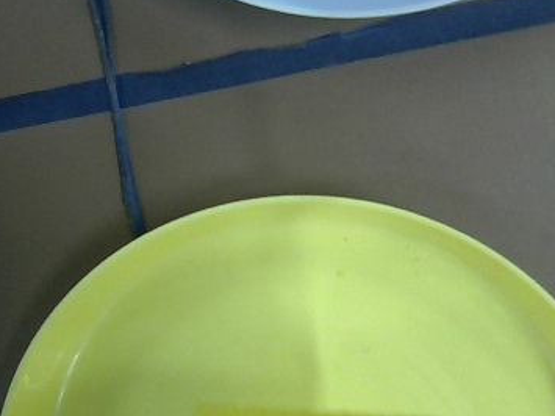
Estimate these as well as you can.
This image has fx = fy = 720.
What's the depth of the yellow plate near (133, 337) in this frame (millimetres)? I'd say 228 mm.
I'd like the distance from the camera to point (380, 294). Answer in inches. It's about 8.7 in away.
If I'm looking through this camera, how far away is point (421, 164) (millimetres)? Roughly 223 mm from the viewpoint.
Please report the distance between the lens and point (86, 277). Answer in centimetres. Point (86, 277) sits about 22.2 cm away.
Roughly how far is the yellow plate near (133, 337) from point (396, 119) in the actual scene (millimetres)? Around 106 mm.
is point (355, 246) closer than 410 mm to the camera yes
